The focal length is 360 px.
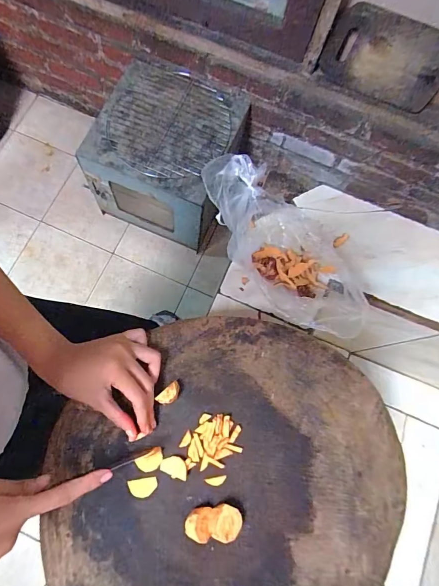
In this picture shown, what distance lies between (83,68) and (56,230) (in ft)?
1.858

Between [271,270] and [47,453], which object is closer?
[47,453]

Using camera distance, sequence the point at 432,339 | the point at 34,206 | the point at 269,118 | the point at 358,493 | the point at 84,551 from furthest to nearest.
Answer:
the point at 34,206 > the point at 269,118 > the point at 432,339 > the point at 358,493 > the point at 84,551

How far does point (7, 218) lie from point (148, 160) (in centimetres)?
65.6

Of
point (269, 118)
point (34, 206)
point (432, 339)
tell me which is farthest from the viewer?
point (34, 206)

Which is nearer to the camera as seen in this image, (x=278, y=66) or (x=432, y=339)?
(x=432, y=339)

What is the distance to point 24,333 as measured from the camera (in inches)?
13.31

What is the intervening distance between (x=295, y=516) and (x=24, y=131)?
5.283 feet

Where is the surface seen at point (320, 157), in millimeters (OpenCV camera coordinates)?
(333, -451, 1227)

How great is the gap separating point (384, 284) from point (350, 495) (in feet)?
0.871

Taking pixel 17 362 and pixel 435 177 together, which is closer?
pixel 17 362

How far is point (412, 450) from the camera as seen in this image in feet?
2.472

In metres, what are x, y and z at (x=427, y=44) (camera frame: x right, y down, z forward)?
(0.482, -0.580, 0.873)

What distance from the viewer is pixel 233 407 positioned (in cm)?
39.0

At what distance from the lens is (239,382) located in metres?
0.397

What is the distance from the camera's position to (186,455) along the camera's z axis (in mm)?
370

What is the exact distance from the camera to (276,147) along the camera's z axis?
1251 millimetres

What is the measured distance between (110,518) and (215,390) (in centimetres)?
16.1

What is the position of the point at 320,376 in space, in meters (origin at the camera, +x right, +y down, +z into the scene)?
(0.110, 0.092, 0.410)

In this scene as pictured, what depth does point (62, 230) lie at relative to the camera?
1.318 metres

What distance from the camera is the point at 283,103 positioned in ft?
3.511

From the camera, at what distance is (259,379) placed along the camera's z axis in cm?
40.2

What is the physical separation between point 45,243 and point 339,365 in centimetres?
120.6
